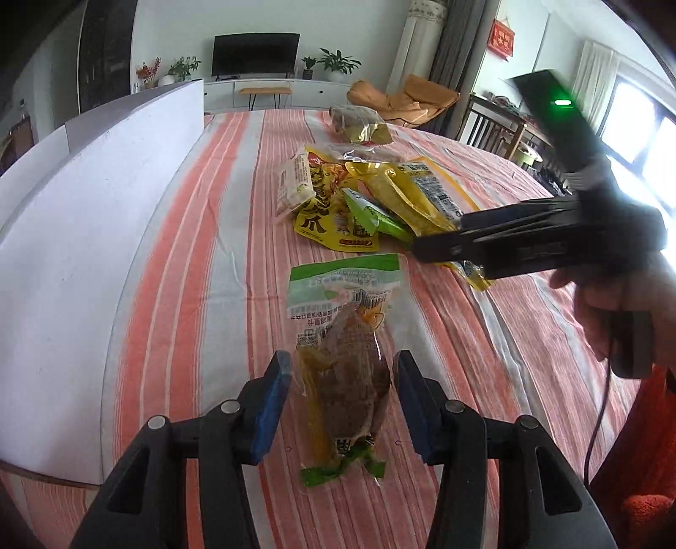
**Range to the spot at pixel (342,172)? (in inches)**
Around 9.4 inches

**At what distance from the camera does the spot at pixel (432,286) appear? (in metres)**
Around 0.184 metres

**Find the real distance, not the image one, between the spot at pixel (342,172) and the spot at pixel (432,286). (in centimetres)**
Around 14.1 centimetres

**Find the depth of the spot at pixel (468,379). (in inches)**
Around 5.4 inches

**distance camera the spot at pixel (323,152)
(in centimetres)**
Around 30.7 centimetres

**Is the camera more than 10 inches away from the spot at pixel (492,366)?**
No

